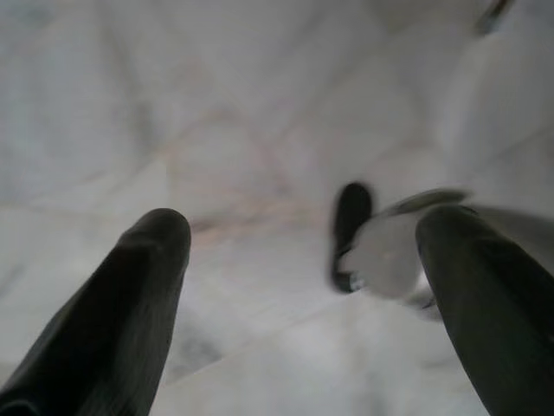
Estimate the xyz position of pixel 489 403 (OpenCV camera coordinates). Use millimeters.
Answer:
(44, 41, 72)

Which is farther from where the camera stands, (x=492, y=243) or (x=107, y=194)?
(x=107, y=194)

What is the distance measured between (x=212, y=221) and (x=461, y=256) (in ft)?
1.835

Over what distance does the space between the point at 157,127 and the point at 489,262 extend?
621 millimetres

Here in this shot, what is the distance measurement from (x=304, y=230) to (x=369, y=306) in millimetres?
174

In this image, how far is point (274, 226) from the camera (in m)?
0.609

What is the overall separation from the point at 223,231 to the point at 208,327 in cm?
17.6

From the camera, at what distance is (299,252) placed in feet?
1.999

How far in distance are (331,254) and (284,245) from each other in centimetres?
8.2

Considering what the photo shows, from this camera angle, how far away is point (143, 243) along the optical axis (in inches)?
3.01

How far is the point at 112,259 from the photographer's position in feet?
0.235

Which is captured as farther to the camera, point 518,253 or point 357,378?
point 357,378

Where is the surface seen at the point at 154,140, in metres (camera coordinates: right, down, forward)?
(-0.220, -0.116, 0.616)

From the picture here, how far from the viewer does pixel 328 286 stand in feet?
1.998

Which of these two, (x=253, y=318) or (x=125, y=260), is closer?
(x=125, y=260)

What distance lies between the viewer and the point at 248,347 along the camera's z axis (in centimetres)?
62.6

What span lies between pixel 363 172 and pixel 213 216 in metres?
0.269

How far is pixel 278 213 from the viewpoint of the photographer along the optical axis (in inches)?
23.91

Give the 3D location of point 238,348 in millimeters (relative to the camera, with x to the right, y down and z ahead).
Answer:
(-74, 255, 628)

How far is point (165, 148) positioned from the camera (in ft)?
2.012

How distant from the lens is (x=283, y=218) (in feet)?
1.993
